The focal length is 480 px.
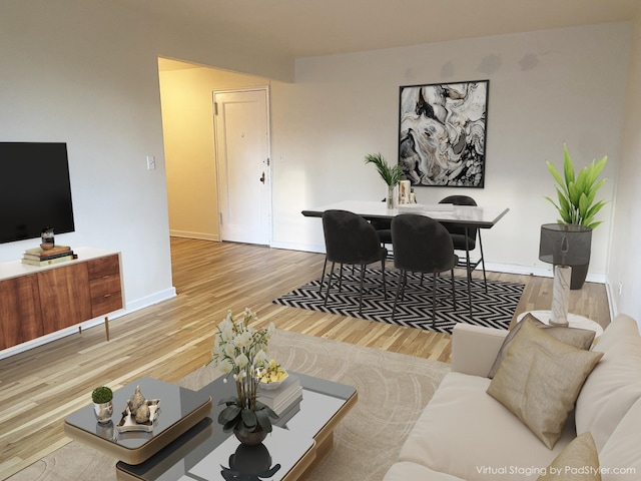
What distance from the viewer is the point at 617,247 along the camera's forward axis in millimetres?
4285

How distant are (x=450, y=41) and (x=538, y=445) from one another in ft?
15.9

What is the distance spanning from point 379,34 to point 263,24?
1236 mm

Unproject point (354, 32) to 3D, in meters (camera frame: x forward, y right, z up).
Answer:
(4.97, 0.35, 2.15)

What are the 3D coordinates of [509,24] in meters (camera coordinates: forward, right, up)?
(4.73, 1.86, 2.12)

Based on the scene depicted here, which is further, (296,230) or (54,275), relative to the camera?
(296,230)

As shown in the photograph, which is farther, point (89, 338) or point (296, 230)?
point (296, 230)

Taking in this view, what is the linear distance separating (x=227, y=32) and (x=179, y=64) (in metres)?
1.68

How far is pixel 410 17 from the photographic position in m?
4.43

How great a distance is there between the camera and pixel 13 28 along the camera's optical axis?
3.26 meters

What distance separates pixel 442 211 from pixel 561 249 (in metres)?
1.76

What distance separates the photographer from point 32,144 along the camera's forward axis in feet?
11.1

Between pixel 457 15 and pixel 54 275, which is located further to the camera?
pixel 457 15

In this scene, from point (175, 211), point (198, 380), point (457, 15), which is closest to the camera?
point (198, 380)

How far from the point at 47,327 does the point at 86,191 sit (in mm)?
1149

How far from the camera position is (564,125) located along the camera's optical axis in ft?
16.6

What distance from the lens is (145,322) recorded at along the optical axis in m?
4.05

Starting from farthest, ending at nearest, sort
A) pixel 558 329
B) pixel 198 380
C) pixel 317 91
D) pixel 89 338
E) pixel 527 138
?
pixel 317 91
pixel 527 138
pixel 89 338
pixel 198 380
pixel 558 329

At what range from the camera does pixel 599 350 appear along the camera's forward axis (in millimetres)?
1775

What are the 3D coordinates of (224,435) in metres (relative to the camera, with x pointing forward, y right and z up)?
(1.95, -0.39, -0.79)

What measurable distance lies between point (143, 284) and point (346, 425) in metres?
2.67

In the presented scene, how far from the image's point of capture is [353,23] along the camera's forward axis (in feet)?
15.2

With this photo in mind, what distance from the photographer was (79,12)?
12.0 feet
